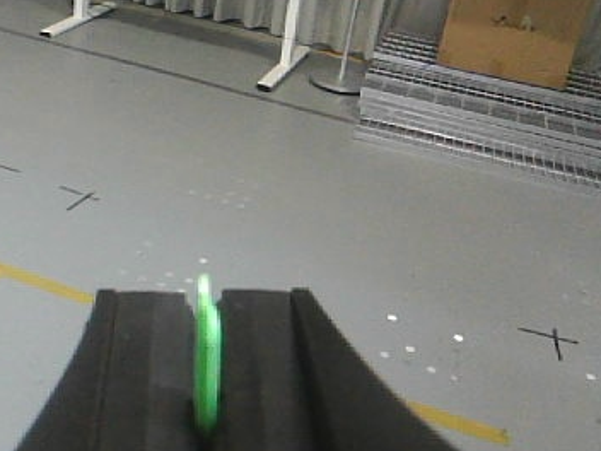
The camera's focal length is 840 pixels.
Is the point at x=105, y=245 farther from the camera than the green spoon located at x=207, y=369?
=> Yes
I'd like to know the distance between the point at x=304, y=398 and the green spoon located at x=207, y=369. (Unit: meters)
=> 0.02
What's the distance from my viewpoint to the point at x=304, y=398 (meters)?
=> 0.09
